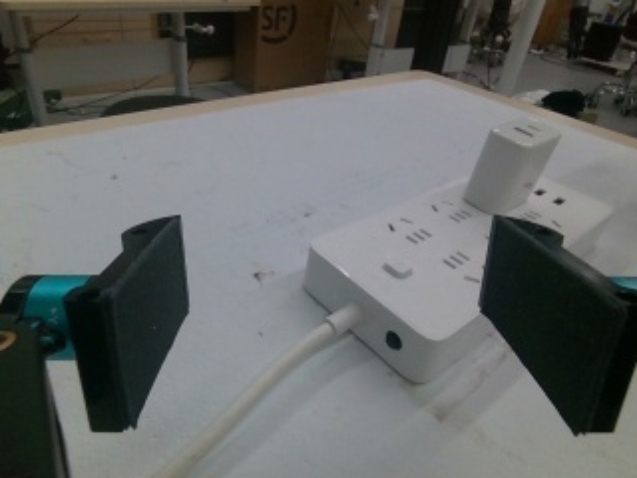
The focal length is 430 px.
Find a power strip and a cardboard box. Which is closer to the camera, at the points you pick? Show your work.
Power strip: pixel (397, 263), depth ≈ 21.6 cm
Cardboard box: pixel (283, 30), depth ≈ 250.1 cm
Depths: 21.6 < 250.1
Closer: power strip
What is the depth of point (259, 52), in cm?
248.1
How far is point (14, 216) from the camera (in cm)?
27.5
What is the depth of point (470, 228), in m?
0.26
